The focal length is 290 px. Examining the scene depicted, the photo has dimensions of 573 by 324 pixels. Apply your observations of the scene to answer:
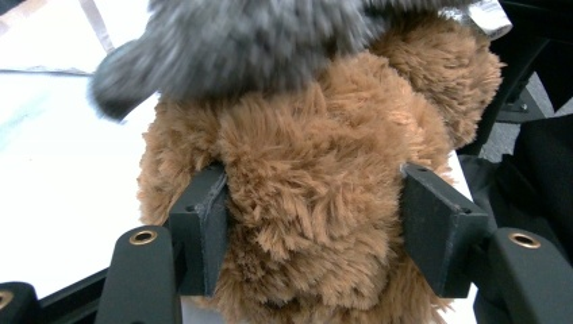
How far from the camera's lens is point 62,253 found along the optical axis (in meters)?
0.18

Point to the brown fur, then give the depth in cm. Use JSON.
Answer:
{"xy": [311, 182], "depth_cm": 8.2}

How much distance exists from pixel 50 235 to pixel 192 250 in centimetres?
18.2

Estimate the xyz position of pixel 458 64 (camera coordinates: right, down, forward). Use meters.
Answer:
(0.073, -0.042, 0.123)

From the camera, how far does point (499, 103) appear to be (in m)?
0.44

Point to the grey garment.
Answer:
(249, 41)

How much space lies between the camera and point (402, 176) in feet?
0.29

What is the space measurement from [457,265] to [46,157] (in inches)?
11.15

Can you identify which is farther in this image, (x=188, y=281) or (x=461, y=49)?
(x=461, y=49)

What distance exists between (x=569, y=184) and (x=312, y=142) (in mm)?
264

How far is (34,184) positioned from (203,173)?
0.680ft

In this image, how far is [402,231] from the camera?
0.09 meters

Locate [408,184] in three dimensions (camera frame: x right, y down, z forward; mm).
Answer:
(36, 6, 86)

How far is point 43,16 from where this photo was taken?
38.4 centimetres

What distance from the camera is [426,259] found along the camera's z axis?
3.02 inches

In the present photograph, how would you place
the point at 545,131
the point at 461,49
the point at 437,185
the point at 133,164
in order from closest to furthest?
the point at 437,185 < the point at 461,49 < the point at 133,164 < the point at 545,131

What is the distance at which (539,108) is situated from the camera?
3.531 ft

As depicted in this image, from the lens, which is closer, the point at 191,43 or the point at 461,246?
the point at 461,246

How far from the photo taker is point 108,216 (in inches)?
7.78
